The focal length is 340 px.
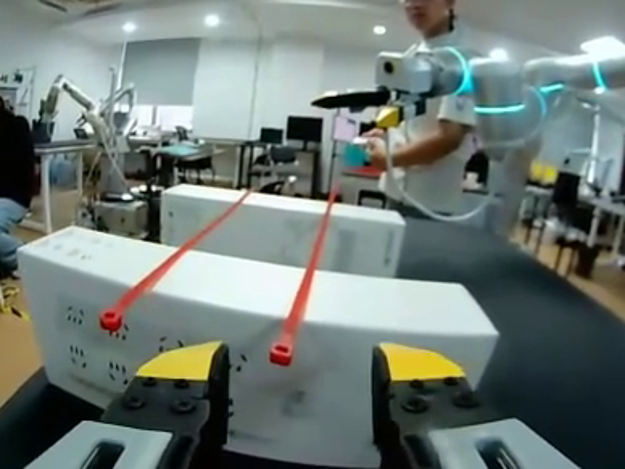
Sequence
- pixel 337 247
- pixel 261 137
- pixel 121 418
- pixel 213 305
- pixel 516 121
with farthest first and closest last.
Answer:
pixel 261 137 > pixel 516 121 > pixel 337 247 > pixel 213 305 > pixel 121 418

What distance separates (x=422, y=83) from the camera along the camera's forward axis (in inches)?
20.23

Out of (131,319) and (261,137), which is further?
(261,137)

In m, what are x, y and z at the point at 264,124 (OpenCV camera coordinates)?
(-0.733, -1.682, 5.042)

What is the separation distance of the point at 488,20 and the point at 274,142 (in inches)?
131.05

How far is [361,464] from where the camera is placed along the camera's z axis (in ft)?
0.577

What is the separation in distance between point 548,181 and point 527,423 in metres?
5.486

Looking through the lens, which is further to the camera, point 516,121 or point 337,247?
point 516,121

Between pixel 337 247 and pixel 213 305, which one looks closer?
pixel 213 305

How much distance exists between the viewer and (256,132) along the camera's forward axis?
5081 millimetres

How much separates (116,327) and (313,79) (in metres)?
5.203

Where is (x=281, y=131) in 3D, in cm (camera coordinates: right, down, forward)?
(-44.8, -146.8, 471.2)

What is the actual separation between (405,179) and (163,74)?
17.586 ft

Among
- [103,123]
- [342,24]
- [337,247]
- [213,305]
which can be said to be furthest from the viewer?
[342,24]

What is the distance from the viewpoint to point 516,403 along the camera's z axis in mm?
231

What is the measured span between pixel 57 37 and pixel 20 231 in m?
3.150

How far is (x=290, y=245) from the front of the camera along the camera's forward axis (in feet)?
1.209

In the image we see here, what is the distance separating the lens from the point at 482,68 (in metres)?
0.501

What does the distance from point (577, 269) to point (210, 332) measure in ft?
13.121

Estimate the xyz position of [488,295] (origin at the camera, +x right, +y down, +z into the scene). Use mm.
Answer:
(258, 95, 451)

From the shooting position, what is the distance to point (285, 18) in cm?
374.5

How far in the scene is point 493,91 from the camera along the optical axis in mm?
503

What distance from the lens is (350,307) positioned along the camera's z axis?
0.163 m
